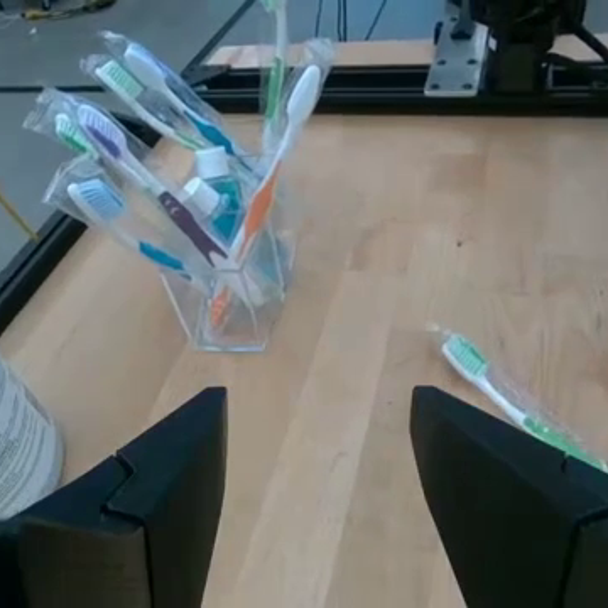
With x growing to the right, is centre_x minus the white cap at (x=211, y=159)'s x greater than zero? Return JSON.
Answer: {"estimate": "yes"}
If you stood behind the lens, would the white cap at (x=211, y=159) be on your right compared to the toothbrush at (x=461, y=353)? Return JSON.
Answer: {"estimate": "no"}
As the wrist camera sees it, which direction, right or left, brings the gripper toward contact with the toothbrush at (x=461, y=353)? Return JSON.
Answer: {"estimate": "right"}
